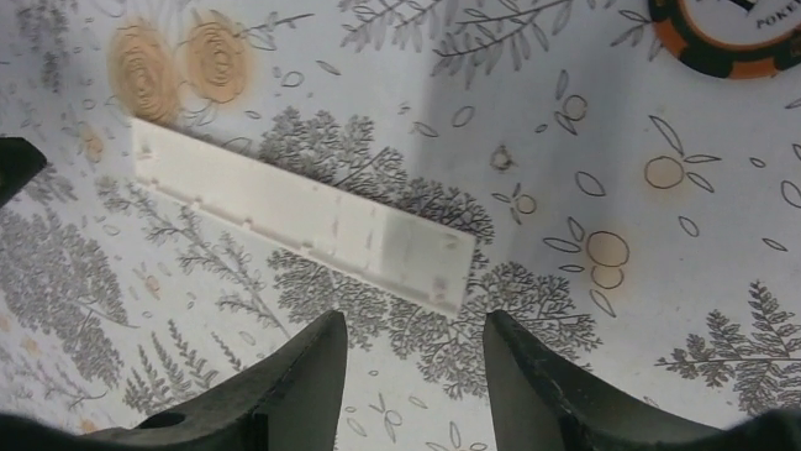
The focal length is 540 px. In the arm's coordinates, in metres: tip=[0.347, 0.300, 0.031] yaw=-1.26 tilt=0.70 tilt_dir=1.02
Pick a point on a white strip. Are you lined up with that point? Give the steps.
White strip: at (378, 244)
Spot straight below the gripper: (443, 298)
Gap right in the image ≈ -0.025 m
Gap up in the image ≈ 0.013 m
Image right, in the arm's axes = (cos(yaw), sin(yaw)) = (cos(-1.26), sin(-1.26)) = (0.306, -0.952)
Image up, in the arm's axes = (-sin(yaw), cos(yaw)) = (0.952, 0.306)
Move = gap right × image right + gap up × image up = -0.025 × (0.306, -0.952) + 0.013 × (0.952, 0.306) = (0.005, 0.028) m
Target = tip + move = (0.347, 0.300) + (0.005, 0.028) = (0.352, 0.328) m
Distance to move = √(0.005² + 0.028²) = 0.028 m
Lined up (within 0.02 m)? 0.028 ≥ 0.02, so no
